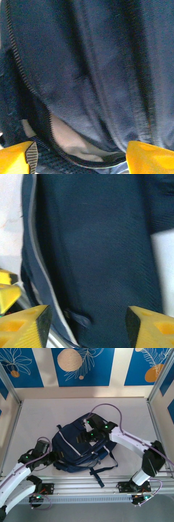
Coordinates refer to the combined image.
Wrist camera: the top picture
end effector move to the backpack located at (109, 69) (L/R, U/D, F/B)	right by 1.8 centimeters, then up by 4.1 centimeters, then forward by 3.0 centimeters
